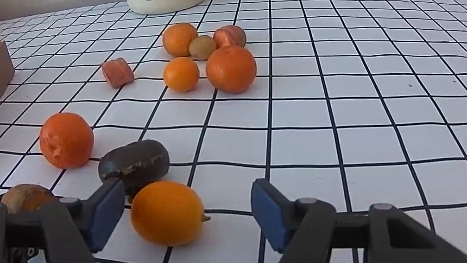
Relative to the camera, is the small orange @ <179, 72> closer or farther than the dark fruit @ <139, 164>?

farther

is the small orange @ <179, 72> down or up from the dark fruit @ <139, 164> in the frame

up

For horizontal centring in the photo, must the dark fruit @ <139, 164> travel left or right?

right

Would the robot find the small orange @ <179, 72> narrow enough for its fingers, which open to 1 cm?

Nope

